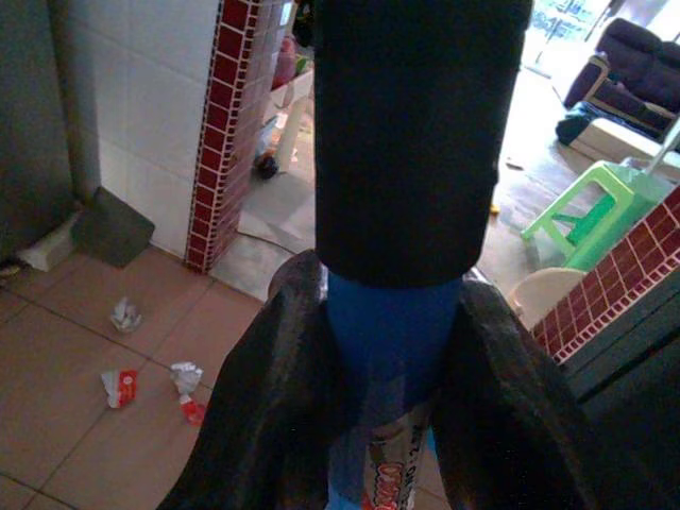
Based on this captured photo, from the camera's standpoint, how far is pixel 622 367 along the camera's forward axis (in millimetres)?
928

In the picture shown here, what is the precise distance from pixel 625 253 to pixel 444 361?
3.469ft

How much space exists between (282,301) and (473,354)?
3.1 centimetres

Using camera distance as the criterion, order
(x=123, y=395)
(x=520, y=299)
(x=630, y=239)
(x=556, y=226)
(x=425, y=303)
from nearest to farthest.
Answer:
1. (x=425, y=303)
2. (x=123, y=395)
3. (x=630, y=239)
4. (x=520, y=299)
5. (x=556, y=226)

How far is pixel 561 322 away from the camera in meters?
1.039

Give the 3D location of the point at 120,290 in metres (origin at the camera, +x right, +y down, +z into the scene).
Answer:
(-0.509, 0.091, 0.976)

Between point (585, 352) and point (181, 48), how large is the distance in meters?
1.040

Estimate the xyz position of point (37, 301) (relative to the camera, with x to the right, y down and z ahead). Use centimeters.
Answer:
(-64.7, 10.7, 90.2)

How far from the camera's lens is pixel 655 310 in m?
0.843

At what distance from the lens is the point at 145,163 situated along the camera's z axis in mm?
968

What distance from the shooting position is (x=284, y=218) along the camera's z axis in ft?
4.402

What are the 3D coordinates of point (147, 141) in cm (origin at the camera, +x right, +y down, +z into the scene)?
(-43.0, -23.8, 93.5)

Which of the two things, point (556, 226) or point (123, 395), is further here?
point (556, 226)

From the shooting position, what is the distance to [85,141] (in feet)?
3.214

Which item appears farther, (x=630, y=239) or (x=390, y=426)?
(x=630, y=239)

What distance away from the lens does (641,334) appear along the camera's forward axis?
0.876m

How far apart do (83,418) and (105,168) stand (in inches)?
21.97

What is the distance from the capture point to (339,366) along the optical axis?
0.069 metres

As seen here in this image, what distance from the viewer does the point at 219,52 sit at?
770 millimetres

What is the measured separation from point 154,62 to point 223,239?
0.440m

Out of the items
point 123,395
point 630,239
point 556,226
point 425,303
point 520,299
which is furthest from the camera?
point 556,226

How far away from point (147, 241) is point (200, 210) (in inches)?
7.94

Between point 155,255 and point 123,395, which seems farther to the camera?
point 155,255
